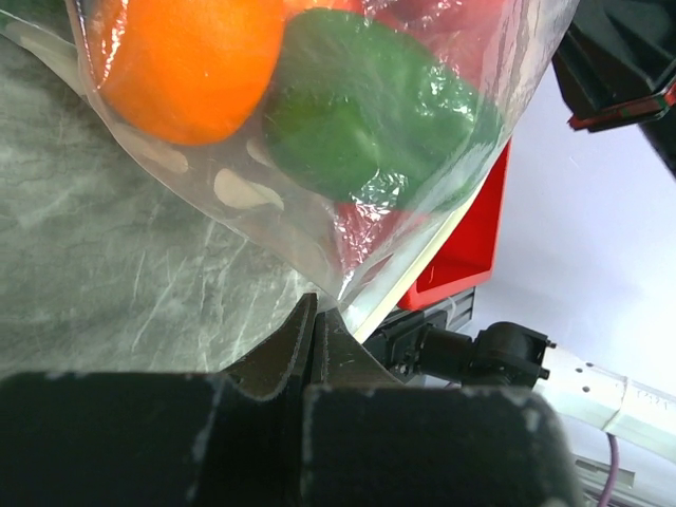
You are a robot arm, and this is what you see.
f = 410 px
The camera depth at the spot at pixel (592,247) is 69 cm.
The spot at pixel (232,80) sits 12 cm from the camera.
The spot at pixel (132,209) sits 19 cm from the camera.
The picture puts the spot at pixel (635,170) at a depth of 65 cm.
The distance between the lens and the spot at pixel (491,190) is 52 cm.
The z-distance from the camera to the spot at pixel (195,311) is 23 cm.
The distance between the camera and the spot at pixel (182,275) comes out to 22 cm.
